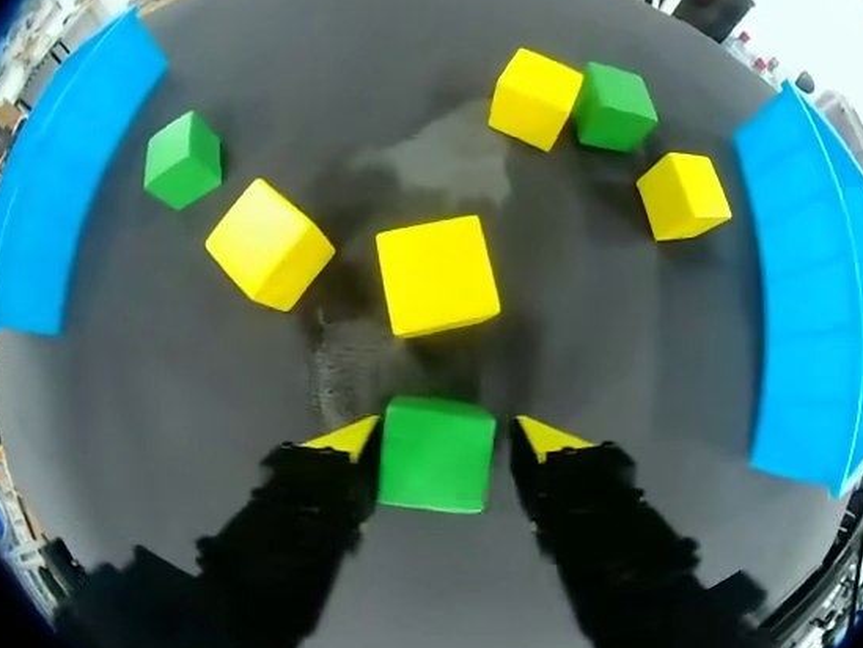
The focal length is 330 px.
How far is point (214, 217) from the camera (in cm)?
11.4
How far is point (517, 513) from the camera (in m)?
0.105
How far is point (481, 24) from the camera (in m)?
0.142
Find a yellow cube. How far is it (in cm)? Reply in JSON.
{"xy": [437, 272], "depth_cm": 8.7}
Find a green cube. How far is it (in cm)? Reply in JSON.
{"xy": [437, 456], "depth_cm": 8.6}
